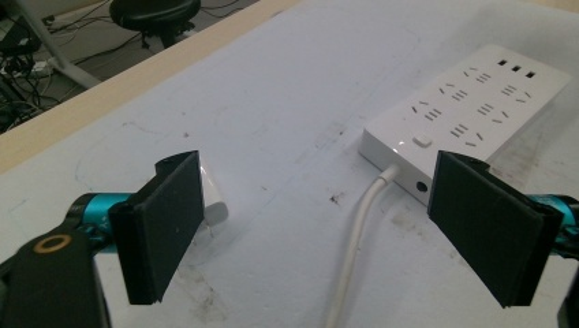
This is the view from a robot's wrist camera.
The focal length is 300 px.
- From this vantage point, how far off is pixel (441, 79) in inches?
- 11.4 inches
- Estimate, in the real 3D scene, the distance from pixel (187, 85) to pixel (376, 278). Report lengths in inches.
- 11.1 inches
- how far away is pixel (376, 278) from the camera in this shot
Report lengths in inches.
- 7.6 inches
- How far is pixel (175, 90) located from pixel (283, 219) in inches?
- 8.2 inches
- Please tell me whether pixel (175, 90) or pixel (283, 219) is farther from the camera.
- pixel (175, 90)
